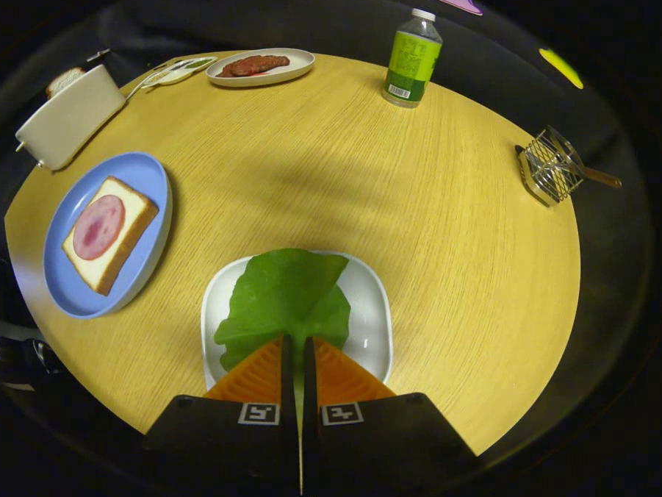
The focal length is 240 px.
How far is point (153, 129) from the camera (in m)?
0.282
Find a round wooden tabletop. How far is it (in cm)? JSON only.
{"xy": [413, 214], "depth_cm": 20.9}
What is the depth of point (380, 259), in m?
0.195
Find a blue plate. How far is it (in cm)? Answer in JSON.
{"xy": [148, 177], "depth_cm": 22.1}
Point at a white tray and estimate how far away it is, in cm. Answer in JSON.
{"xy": [372, 317], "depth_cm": 17.4}
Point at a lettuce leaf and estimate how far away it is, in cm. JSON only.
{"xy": [285, 302], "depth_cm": 16.2}
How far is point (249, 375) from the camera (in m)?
0.097
